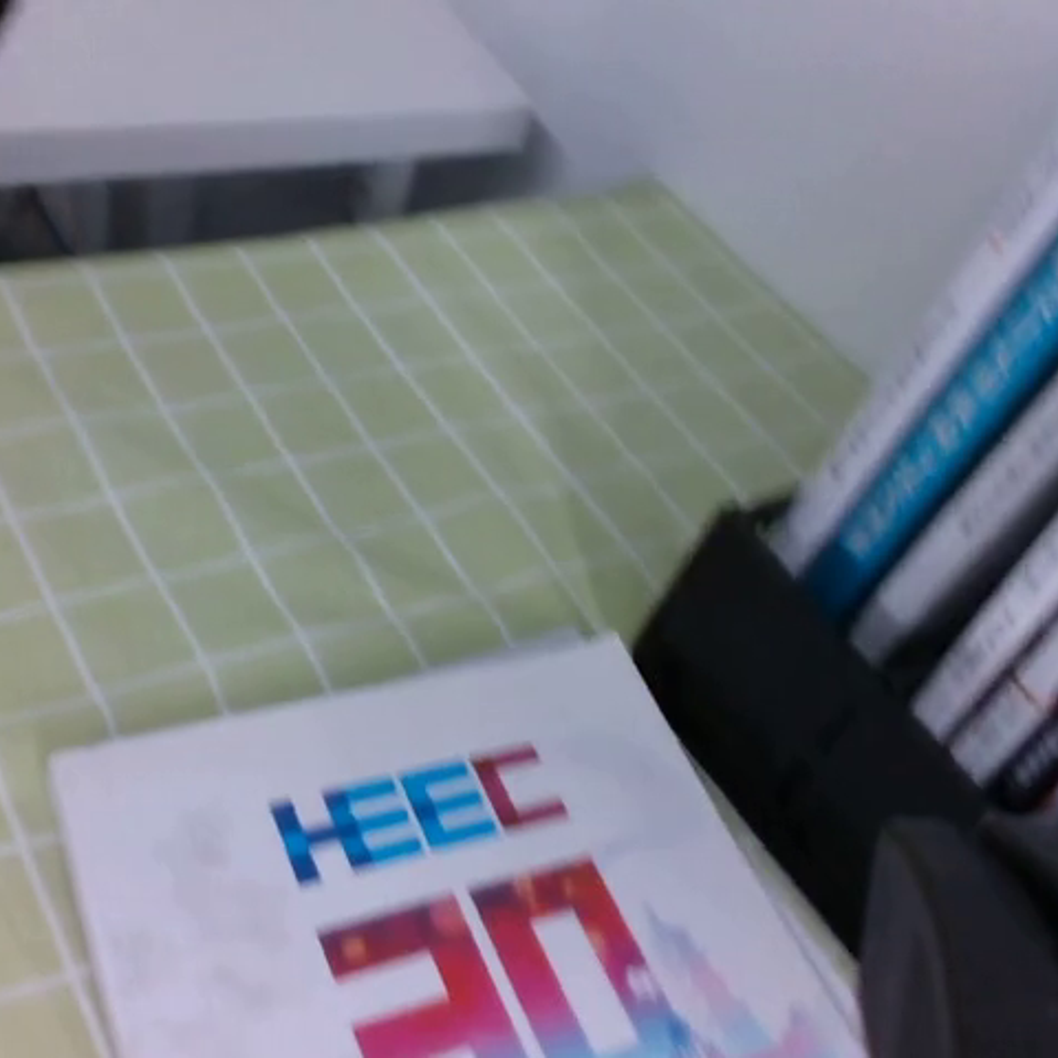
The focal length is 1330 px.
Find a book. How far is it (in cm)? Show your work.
Location: (466, 860)
Edges: (97, 976), (734, 845)
Apparent size = √((734 - 97)² + (976 - 845)²) = 650 px
Actual size ≈ 21.5 cm
Distance from the camera = focal length · actual size / apparent size = 1330 · 21.5 / 650 = 44.0 cm
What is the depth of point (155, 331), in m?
0.614
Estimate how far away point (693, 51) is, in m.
0.771
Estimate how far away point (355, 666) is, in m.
0.498
